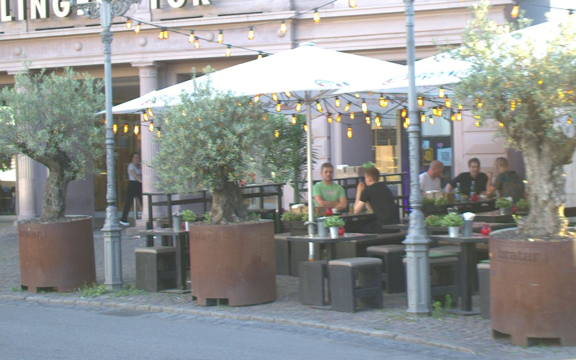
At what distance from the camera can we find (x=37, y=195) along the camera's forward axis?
24.6 meters

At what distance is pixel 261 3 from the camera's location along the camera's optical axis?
2246 cm

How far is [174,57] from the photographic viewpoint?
2318cm

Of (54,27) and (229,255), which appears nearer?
(229,255)

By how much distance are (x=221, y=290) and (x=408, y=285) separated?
87.5 inches

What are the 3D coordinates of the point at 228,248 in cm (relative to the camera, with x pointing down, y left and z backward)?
(74, 64, -1333)

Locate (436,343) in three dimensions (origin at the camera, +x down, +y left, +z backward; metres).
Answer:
(1.37, -1.25, -10.38)

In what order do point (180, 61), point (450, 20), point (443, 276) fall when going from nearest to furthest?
point (443, 276)
point (450, 20)
point (180, 61)

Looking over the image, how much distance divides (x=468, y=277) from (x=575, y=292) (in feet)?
10.3

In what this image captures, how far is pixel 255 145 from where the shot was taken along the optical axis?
13.1 m

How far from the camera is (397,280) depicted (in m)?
14.0

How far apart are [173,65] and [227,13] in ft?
5.55

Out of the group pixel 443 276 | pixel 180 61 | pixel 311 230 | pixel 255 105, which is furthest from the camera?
pixel 180 61

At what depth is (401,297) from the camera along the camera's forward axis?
1361 centimetres

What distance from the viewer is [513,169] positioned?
18.5 m

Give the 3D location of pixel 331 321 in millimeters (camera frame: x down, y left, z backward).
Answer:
(1358, -422, -11841)

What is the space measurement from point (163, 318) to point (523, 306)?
13.8ft

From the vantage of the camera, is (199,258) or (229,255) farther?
(199,258)

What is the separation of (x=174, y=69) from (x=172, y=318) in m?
11.5

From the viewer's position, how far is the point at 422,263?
11.7 meters

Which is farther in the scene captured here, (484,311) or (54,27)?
(54,27)

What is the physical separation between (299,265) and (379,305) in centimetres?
382

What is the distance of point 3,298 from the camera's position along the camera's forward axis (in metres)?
15.1
